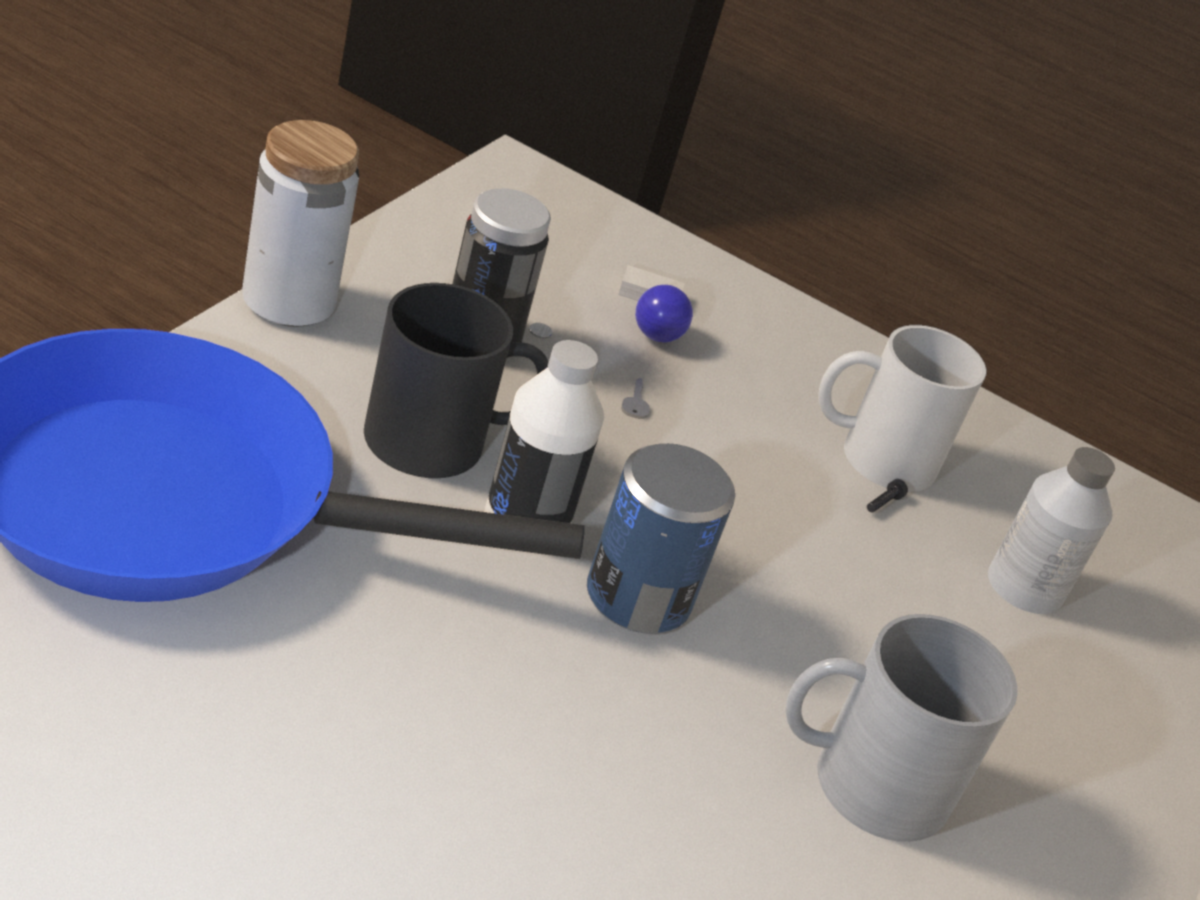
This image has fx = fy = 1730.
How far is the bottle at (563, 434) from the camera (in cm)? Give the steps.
Real span ≈ 6.0 cm
Edges: (508, 420), (596, 443)
Apparent span = √((596 − 508)² + (443 − 420)²) = 91 px
Distance from the camera = focal length × real span ÷ apparent span = 1730 × 6.0 ÷ 91 = 114.1 cm
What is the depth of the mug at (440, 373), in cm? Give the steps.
Real span ≈ 13.6 cm
Edges: (379, 459), (492, 300)
Apparent span = √((492 − 379)² + (459 − 300)²) = 195 px
Distance from the camera = focal length × real span ÷ apparent span = 1730 × 13.6 ÷ 195 = 120.7 cm
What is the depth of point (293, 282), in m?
1.27
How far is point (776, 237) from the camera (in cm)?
280.5
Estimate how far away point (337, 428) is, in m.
1.23
